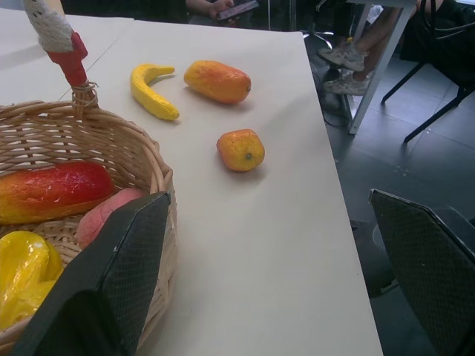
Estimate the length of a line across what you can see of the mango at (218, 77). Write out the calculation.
Real span ≈ 5.3 cm
Opposite edges: (211, 98), (224, 64)
Apparent span = √((224 - 211)² + (98 - 64)²) = 36 px
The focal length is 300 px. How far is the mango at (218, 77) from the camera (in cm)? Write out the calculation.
Depth = focal length × real span / apparent span = 300 × 5.3 / 36 = 44.2 cm
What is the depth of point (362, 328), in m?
0.240
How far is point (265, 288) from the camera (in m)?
0.258
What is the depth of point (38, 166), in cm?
28.4
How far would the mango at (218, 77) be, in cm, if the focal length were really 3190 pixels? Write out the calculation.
Depth = focal length × real span / apparent span = 3190 × 5.3 / 36 = 469.6 cm
